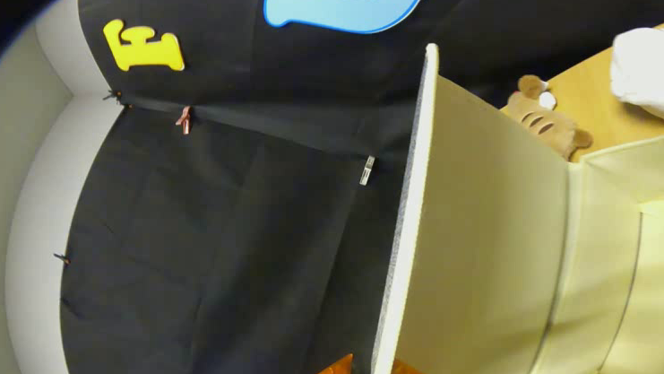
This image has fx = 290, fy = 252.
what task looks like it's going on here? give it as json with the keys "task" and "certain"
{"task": "possibly putting soft toys into a cream bin", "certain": false}

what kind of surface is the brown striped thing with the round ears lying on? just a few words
a light wooden tabletop

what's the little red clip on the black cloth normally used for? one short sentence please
it's used to pinch fabric or other thin things and hold them in place.

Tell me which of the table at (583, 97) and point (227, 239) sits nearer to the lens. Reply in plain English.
Pretty sure it's the table at (583, 97).

